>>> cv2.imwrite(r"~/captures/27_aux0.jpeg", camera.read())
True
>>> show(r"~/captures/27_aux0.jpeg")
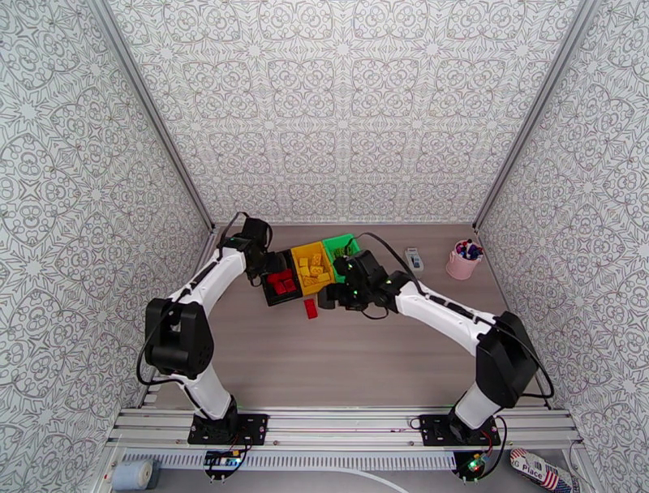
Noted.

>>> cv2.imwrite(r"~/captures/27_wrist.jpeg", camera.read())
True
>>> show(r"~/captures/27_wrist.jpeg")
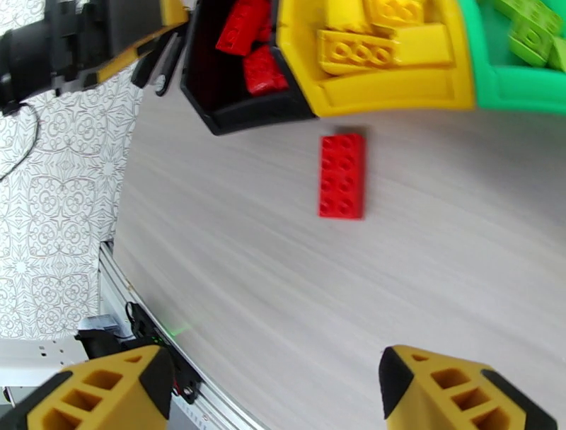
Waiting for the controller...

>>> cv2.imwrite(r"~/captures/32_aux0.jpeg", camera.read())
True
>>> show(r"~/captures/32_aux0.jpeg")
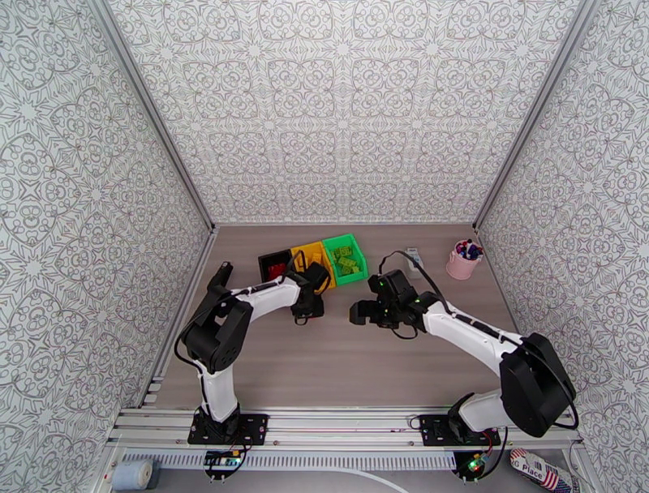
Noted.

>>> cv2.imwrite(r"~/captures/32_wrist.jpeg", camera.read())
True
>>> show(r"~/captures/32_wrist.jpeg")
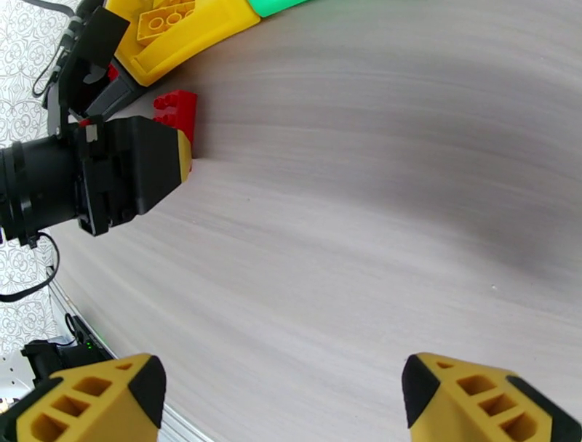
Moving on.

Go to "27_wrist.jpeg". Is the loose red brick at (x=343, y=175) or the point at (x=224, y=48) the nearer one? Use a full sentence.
Of the loose red brick at (x=343, y=175) and the point at (x=224, y=48), the shallower in depth is the loose red brick at (x=343, y=175).
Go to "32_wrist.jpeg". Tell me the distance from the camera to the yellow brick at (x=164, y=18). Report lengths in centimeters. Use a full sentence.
The distance from the camera to the yellow brick at (x=164, y=18) comes out to 19.4 cm.
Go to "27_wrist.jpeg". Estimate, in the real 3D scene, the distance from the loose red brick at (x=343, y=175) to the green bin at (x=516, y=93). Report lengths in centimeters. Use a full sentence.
The estimated distance from the green bin at (x=516, y=93) to the loose red brick at (x=343, y=175) is 14.2 cm.
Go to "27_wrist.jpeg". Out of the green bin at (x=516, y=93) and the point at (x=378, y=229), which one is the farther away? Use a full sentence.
Of the green bin at (x=516, y=93) and the point at (x=378, y=229), the more distant from the viewpoint is the point at (x=378, y=229).
